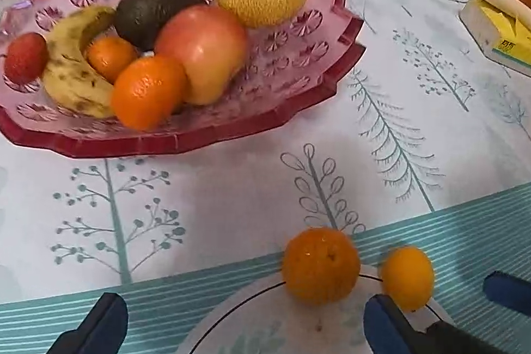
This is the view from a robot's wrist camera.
Give me the depth of the apple at (x=205, y=37). Give it in centimeters. No need to be exact. 18 centimeters
I'm about to grab the tangerine at (x=320, y=261). How wide is it? Give it in centimeters. No need to be exact. 4 centimeters
the depth at the tissue box at (x=505, y=39)? Give it in centimeters. No need to be exact. 29 centimeters
depth of the tangerine at (x=320, y=261)
Give it in centimeters. No need to be exact. 16 centimeters
